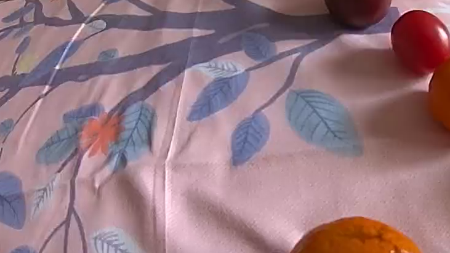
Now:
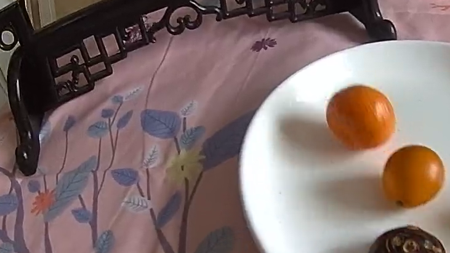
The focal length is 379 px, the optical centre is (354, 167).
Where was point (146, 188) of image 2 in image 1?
out of view
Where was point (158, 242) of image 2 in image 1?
out of view
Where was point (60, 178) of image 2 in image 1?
out of view
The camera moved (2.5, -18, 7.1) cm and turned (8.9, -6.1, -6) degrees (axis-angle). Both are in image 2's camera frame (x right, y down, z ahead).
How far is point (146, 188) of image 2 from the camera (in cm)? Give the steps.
Match in image 1: out of view, so can't triangulate
Depth by eye ≈ 24.1 cm
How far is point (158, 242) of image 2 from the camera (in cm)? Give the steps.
Match in image 1: out of view, so can't triangulate
Depth by eye ≈ 21.4 cm
